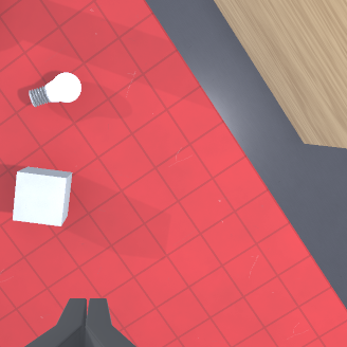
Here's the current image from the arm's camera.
By how much, and which way, is the bulb seen at (57, 90) off to the side of the gripper?
[A] left 4.6 cm [B] right 4.6 cm

[A] left 4.6 cm

Where does the cube seen at (42, 196) sit, left or right, with respect to the gripper?
[A] right [B] left

[B] left

For alignment with the bulb seen at (57, 90), how much vertical motion in the tool frame does the gripper need?
[A] down 8.7 cm [B] up 8.7 cm

[B] up 8.7 cm

what is distance of the cube seen at (42, 196) to the camera
[A] 68.4 cm [B] 12.8 cm [C] 39.1 cm [D] 22.3 cm

[C] 39.1 cm

What's the forward offset of the bulb seen at (57, 90) from the fingertips along the tool axis?
[A] 18.6 cm [B] 27.4 cm

[B] 27.4 cm

